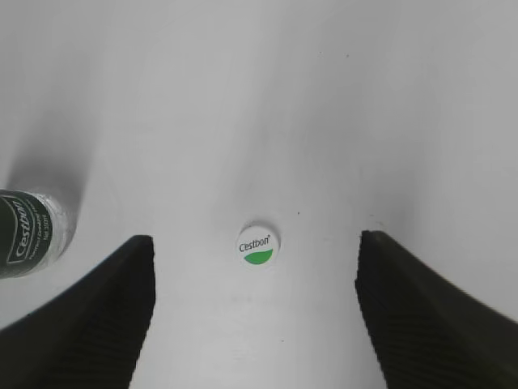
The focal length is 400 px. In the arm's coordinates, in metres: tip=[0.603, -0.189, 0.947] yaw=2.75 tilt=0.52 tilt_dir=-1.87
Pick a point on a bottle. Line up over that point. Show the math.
Bottle: at (36, 224)
Spot straight below the gripper: (264, 235)
Error right in the image ≈ -0.138 m
Error up in the image ≈ 0.010 m
Image right, in the arm's axes = (cos(yaw), sin(yaw)) = (cos(2.75), sin(2.75)) = (-0.924, 0.382)
Image up, in the arm's axes = (-sin(yaw), cos(yaw)) = (-0.382, -0.924)
Move = error right × image right + error up × image up = -0.138 × (-0.924, 0.382) + 0.010 × (-0.382, -0.924) = (0.124, -0.062) m
Target = tip + move = (0.603, -0.189) + (0.124, -0.062) = (0.727, -0.251) m
Distance to move = √(0.124² + (-0.062)²) = 0.139 m
Lined up to begin with (within 0.02 m)? 0.139 ≥ 0.02, so no
